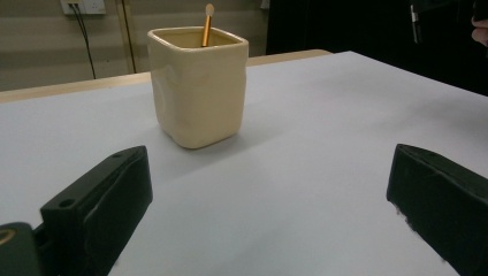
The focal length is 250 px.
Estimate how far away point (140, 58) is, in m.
1.438
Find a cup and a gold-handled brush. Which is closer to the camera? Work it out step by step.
Cup: pixel (197, 71), depth ≈ 22.0 cm
Gold-handled brush: pixel (208, 20), depth ≈ 28.1 cm
Comparison: 22.0 < 28.1
Closer to the camera: cup
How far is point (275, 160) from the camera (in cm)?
27.4
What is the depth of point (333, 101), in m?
0.410
